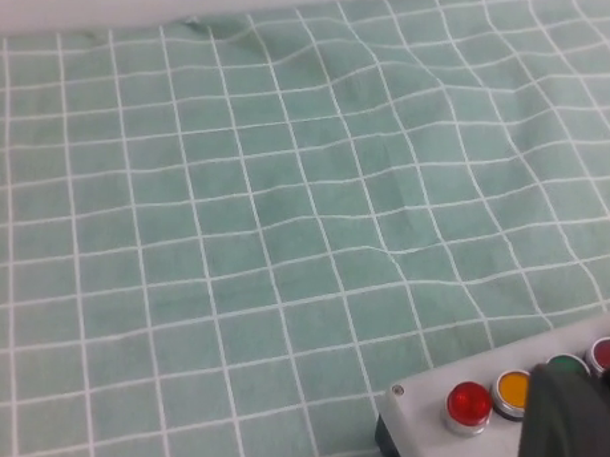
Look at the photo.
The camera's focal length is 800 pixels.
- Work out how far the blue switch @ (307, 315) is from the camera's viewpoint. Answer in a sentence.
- This image doesn't seem to have a blue switch in it.
- Find the grey button box and give the pixel.
- (429, 437)
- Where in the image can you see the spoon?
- I can't see the spoon here.
- Locate a green checked cloth and estimate the distance from the camera (mm).
- (197, 233), 629 mm
- Locate a button switch and estimate the distance from the camera (mm).
- (467, 405), 457 mm
